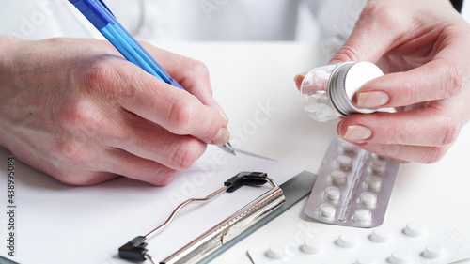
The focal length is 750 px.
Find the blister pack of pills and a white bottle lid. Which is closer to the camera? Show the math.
Blister pack of pills: at (352, 187), depth ~ 44.4 cm
White bottle lid: at (351, 85), depth ~ 37.7 cm
Comparison: 37.7 < 44.4
Closer to the camera: white bottle lid
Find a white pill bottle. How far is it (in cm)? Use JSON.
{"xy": [336, 89], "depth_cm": 38.0}
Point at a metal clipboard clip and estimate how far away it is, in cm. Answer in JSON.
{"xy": [217, 230], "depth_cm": 39.1}
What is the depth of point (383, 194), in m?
0.436
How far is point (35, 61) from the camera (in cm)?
47.0
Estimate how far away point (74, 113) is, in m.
0.431
